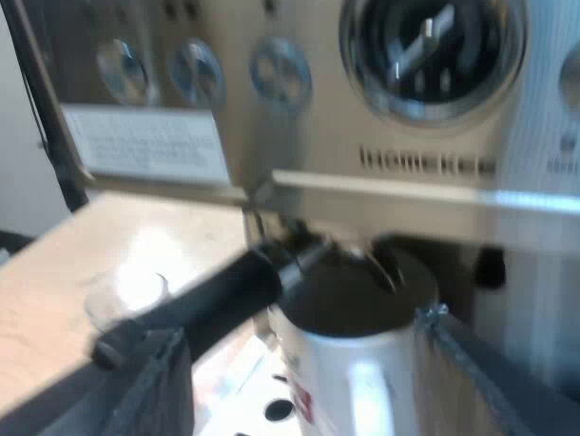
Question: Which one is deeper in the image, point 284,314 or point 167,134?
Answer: Point 284,314.

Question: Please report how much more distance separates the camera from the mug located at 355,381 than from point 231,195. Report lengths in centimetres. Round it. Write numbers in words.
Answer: Five centimetres.

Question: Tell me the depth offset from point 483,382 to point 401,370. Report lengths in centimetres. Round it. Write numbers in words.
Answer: Eighteen centimetres.

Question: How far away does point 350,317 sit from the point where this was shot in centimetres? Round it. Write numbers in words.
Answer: Twenty-seven centimetres.

